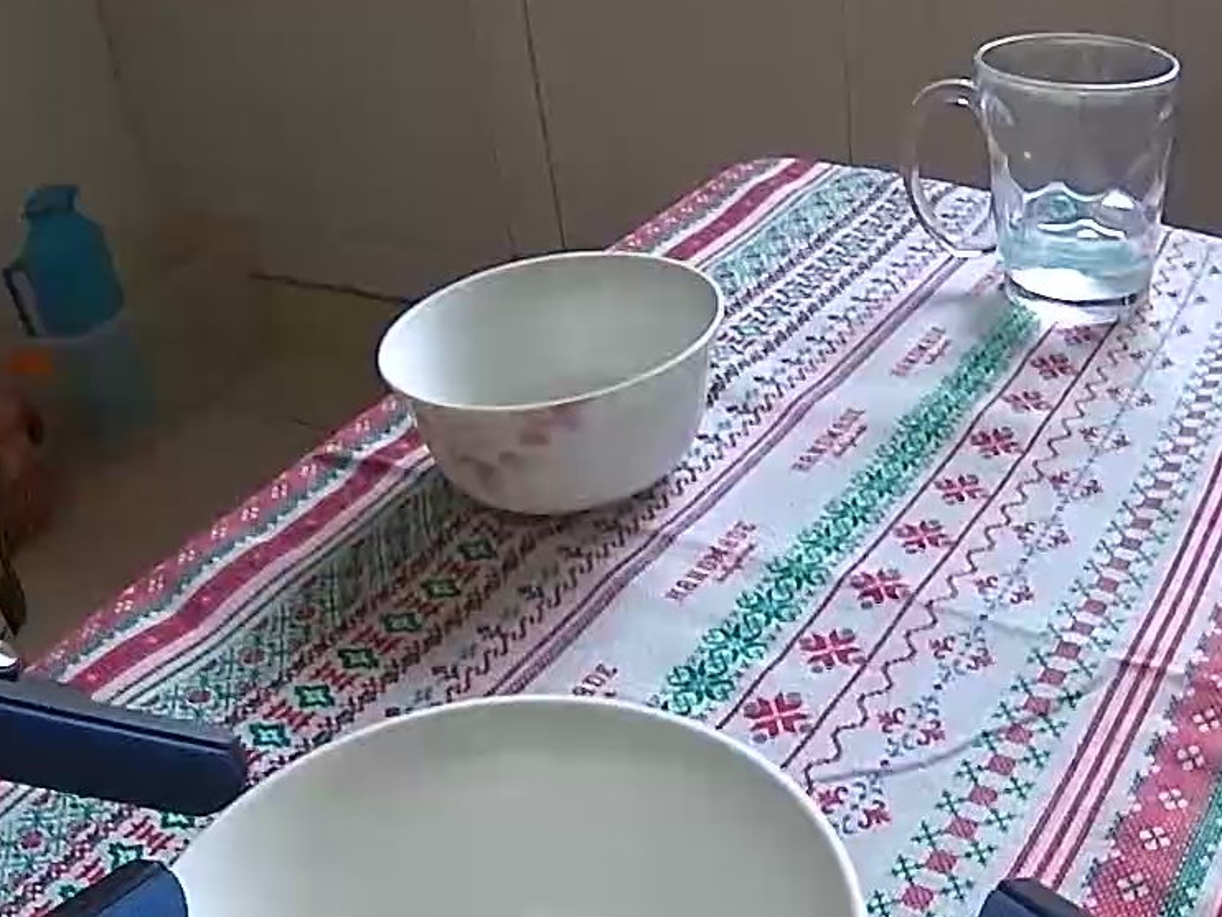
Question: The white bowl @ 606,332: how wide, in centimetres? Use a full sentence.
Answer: From the image, the width of the white bowl @ 606,332 is estimated at 8.8cm.

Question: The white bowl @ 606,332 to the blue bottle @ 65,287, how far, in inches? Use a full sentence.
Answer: The actual distance between the white bowl @ 606,332 and the blue bottle @ 65,287 is close to 55.0in.

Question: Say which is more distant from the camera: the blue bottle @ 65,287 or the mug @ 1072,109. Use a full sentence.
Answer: Comparing the blue bottle @ 65,287 with the mug @ 1072,109, the object at greater depth is the blue bottle.

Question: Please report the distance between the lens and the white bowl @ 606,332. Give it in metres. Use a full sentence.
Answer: The white bowl @ 606,332 has a depth from the camera of 0.415m.

